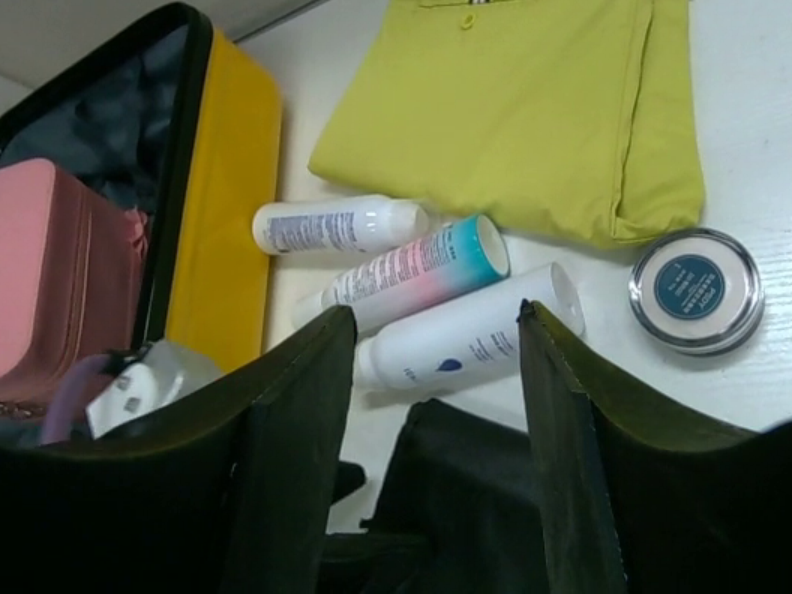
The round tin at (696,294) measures 6.4 cm across.
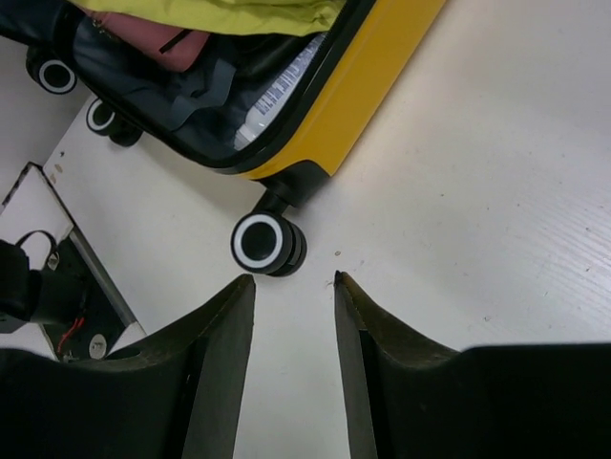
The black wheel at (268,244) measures 6.6 cm across.
